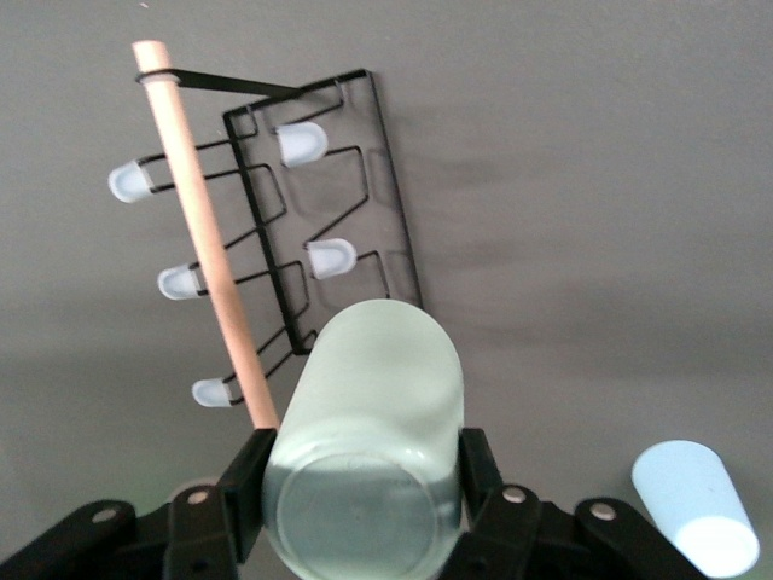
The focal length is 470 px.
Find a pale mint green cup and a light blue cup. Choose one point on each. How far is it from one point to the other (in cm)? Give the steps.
Pale mint green cup: pixel (368, 441), depth ≈ 11.7 cm
Light blue cup: pixel (696, 509), depth ≈ 35.2 cm
Difference in the image plane ≈ 27.0 cm
Depth difference = 35.2 − 11.7 = 23.5 cm
Distance = √(difference in the image plane² + depth difference²) = √(27.0² + 23.5²) = 35.8 cm
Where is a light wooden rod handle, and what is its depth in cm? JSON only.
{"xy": [205, 228], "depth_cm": 24.1}
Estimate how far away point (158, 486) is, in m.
0.558
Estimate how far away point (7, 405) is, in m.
0.564
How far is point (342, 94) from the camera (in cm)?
37.3
